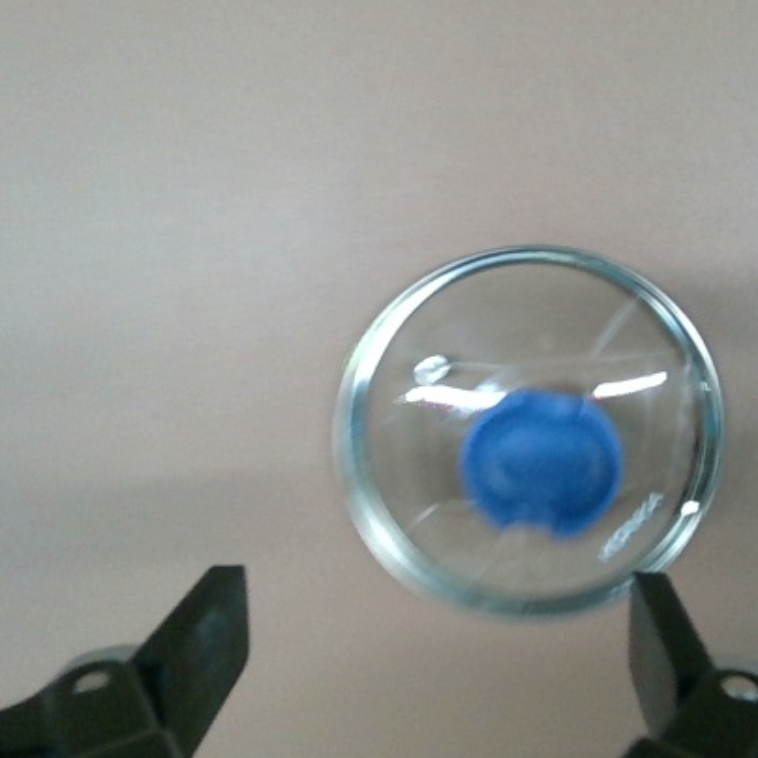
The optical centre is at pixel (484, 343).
Query: In the camera's frame, with x right, y down, z forward, what is the (x, y, z) position of the lid in mm?
Result: (18, 25, 281)
Query: position of the blue knob wrt camera, x right, y down, z forward, units mm?
Result: (23, 42, 280)
